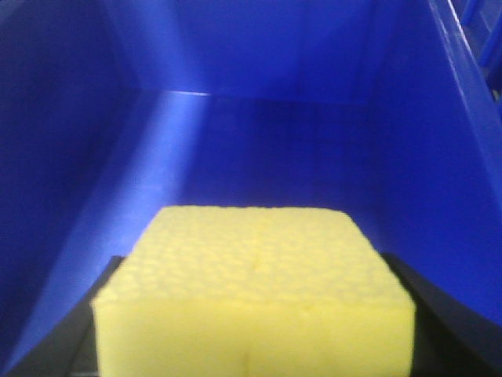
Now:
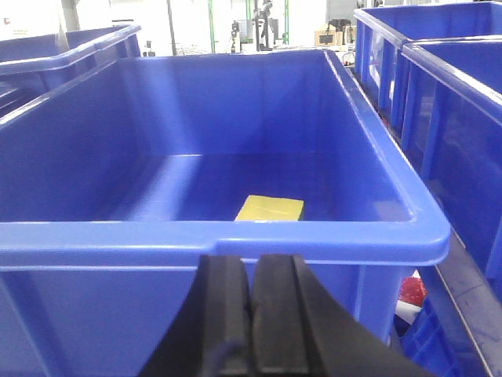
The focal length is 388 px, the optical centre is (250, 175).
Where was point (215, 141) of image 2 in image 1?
[228, 79]
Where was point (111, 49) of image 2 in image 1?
out of view
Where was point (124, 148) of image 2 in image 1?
[99, 90]
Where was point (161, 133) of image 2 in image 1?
[152, 61]
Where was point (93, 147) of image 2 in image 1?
[49, 112]
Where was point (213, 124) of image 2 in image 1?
[227, 56]
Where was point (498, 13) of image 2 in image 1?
out of view
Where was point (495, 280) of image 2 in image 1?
out of view
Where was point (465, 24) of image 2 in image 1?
out of view
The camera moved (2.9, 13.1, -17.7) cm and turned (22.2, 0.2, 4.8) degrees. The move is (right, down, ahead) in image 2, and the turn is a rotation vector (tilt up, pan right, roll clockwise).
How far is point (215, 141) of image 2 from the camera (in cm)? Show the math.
Same point in image 1: (228, 79)
Lens distortion: small
Corrected for the turn = (228, 79) rotated by (-22.2, -0.2, -4.8) degrees = (226, 234)
Shift in y = 234 - 141 = 93 px
Pixels from centre = 234 - 175 = 59 px
Depth = (focal length × move down - pixels from centre × move ahead) / shift = (388 × 13.1 - 59 × (-17.7)) / 93 = (5082.8 - (-1044.3)) / 93 = 6127.1 / 93 = 65.9 cm
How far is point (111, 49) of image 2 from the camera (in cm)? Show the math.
Same point in image 1: out of view, so can't triangulate
Depth by eye ≈ 65.3 cm
